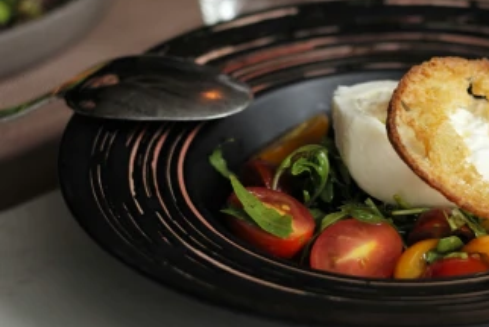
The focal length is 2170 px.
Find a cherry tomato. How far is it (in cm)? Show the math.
Pixel: (357, 250)
Edges: (312, 250), (401, 248)
Apparent size = sqrt((401 - 312)^2 + (250 - 248)^2) = 89 px
Actual size: about 3.4 cm
Distance = focal length * actual size / apparent size = 2170 * 3.4 / 89 = 82.9 cm
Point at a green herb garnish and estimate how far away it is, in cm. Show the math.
Pixel: (252, 201)
Edges: (210, 155), (287, 238)
Apparent size = sqrt((287 - 210)^2 + (238 - 155)^2) = 113 px
Actual size: about 4.4 cm
Distance = focal length * actual size / apparent size = 2170 * 4.4 / 113 = 84.5 cm
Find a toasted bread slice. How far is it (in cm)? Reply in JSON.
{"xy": [488, 142], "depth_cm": 86.0}
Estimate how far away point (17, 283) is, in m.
0.868
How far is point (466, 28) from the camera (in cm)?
97.7
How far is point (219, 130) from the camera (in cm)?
91.4
